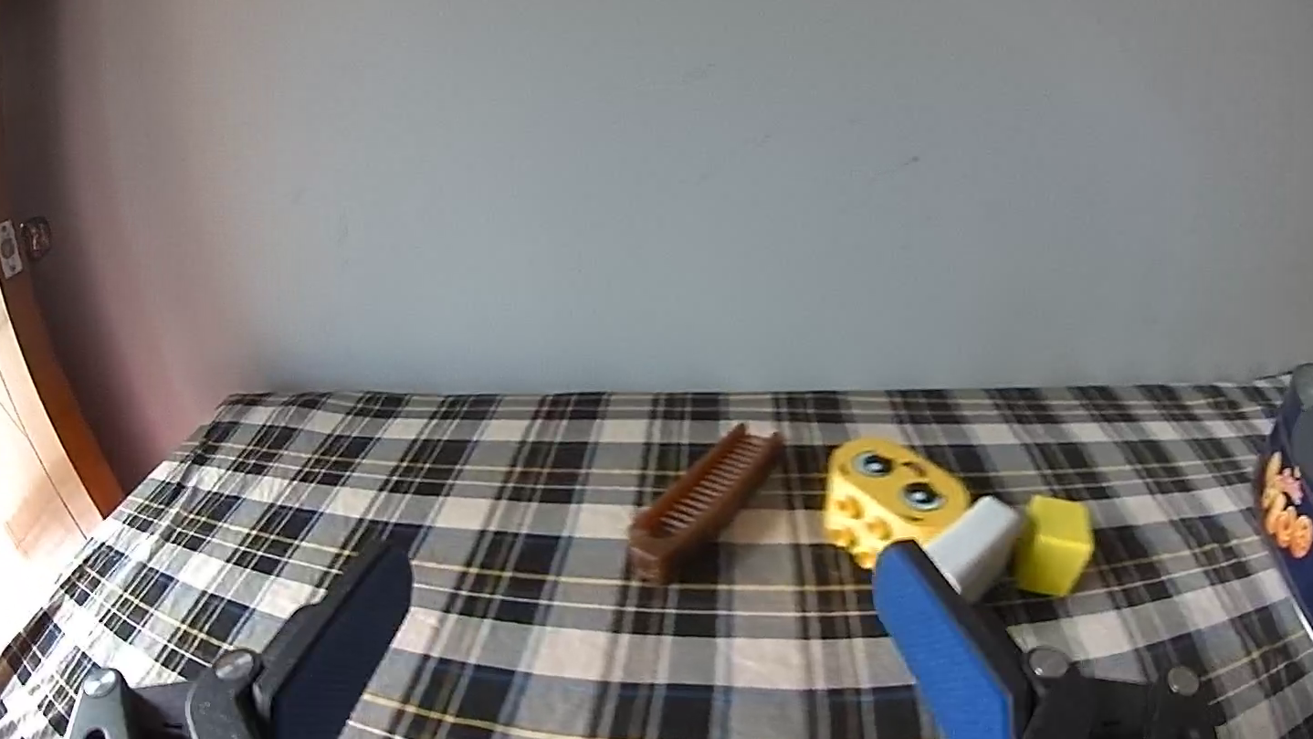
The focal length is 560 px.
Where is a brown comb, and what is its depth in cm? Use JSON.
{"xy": [694, 510], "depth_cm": 22.7}
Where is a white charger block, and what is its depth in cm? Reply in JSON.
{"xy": [973, 551], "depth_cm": 15.5}
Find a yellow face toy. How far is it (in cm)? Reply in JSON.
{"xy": [887, 493], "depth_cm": 19.4}
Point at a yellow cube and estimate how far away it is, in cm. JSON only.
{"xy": [1055, 551], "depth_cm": 15.8}
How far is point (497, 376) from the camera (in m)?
0.36
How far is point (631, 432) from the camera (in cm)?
30.0
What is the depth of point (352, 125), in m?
0.30
